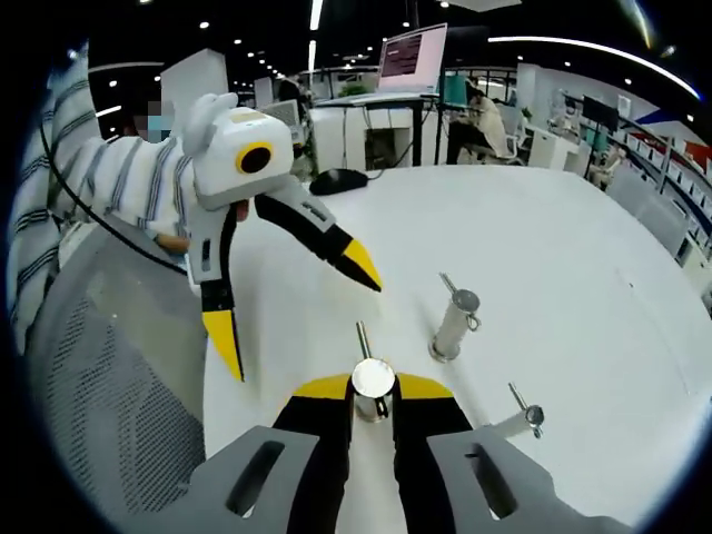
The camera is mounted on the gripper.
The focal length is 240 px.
I want to know how far the surface at (467, 160) is from the surface at (476, 137). Measure in cm.

About 31.5 cm.

By how much does the camera's distance to the surface at (525, 122) exceed its distance to the surface at (336, 352)? Measure in cm.

About 222.9 cm.

Straight-line distance, the surface at (403, 90) to the surface at (204, 178)? Measure in cm.

About 70.7 cm.

